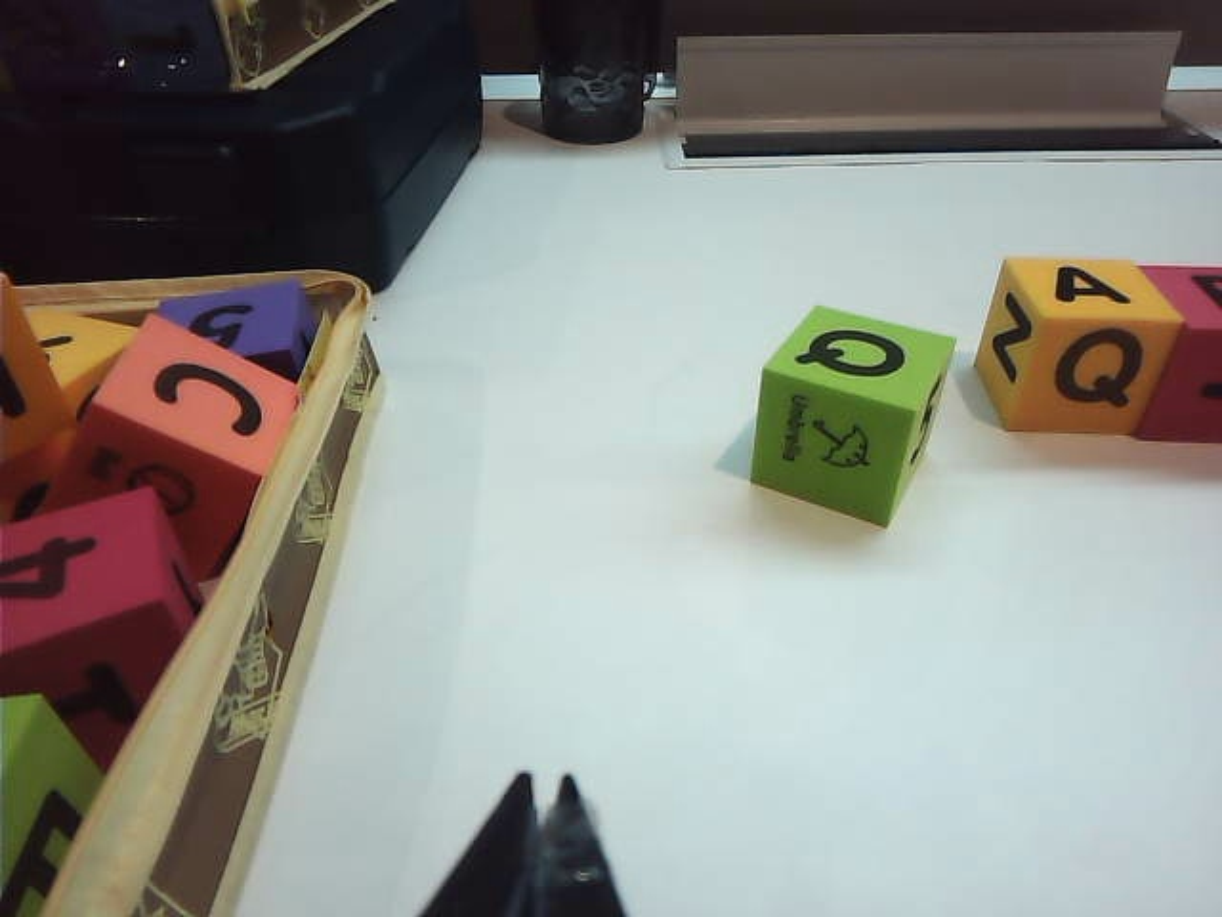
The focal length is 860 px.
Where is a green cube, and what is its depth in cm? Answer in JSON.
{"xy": [850, 413], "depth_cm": 27.9}
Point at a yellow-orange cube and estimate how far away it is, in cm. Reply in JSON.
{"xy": [1081, 344], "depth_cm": 31.8}
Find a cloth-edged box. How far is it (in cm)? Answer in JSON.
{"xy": [285, 554], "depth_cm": 24.6}
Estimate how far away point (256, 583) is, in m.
0.219
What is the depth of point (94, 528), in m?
0.225
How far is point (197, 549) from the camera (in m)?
0.267
